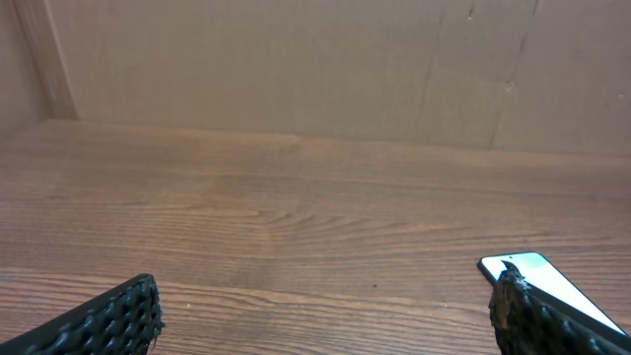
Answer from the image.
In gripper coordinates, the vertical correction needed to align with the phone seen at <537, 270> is 16 cm down.
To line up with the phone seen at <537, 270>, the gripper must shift right.
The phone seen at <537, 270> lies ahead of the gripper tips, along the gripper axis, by 18 cm.
